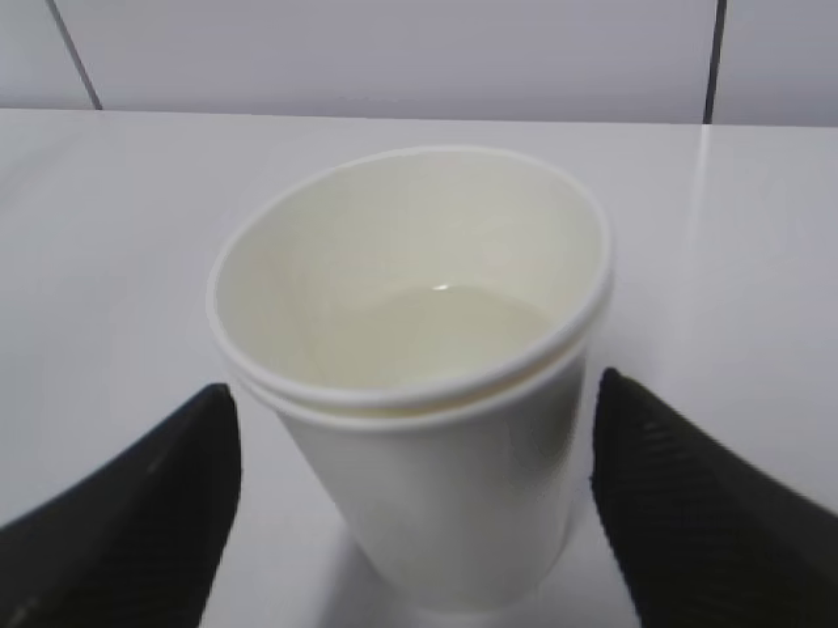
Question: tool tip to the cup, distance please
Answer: about 1.8 inches

